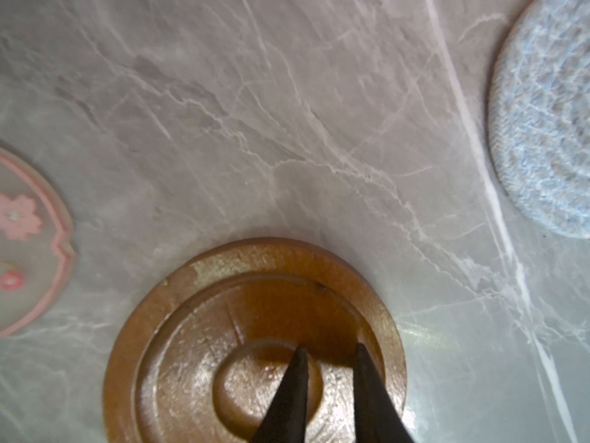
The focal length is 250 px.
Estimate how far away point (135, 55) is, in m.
0.085
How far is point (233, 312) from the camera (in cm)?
8.9
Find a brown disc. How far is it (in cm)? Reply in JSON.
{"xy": [210, 337], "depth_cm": 8.9}
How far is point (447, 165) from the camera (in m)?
0.104
